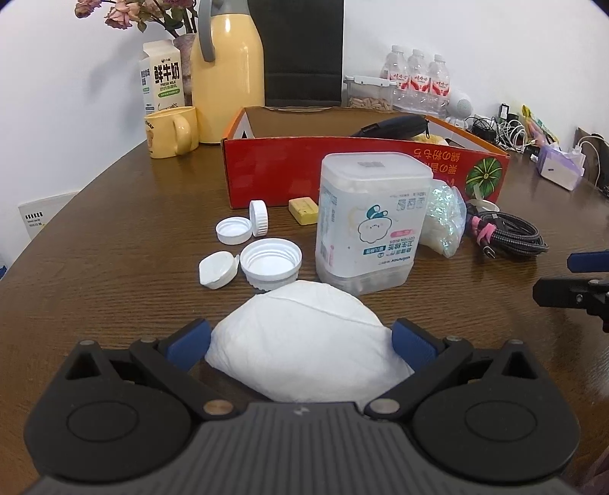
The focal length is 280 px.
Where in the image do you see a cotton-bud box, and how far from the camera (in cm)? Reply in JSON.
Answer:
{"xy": [369, 224], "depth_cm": 15.1}

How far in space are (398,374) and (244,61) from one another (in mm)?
504

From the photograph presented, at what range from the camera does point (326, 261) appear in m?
0.172

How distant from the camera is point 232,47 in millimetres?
377

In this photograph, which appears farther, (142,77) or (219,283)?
(142,77)

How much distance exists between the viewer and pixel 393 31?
0.550 m

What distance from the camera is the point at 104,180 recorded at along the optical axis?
0.371 meters

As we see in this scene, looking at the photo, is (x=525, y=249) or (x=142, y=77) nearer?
(x=525, y=249)

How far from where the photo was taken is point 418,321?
0.165 m

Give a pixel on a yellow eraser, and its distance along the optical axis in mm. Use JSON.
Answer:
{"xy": [302, 210], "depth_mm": 250}

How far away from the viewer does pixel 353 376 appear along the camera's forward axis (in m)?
0.119

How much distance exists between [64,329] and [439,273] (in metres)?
0.286

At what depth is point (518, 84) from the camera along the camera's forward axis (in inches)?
23.87

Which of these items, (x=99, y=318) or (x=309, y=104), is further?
(x=309, y=104)

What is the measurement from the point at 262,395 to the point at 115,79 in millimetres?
869

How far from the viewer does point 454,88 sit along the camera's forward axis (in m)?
0.641

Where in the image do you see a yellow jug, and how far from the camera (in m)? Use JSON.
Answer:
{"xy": [228, 76], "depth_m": 0.405}

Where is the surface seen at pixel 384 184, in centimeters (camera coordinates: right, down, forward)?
(4.3, -3.7, 14.2)

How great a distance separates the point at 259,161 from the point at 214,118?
0.929ft

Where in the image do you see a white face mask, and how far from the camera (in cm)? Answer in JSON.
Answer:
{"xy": [304, 342], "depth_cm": 13.0}

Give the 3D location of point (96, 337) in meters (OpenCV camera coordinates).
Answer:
(-0.137, 0.055, 0.146)
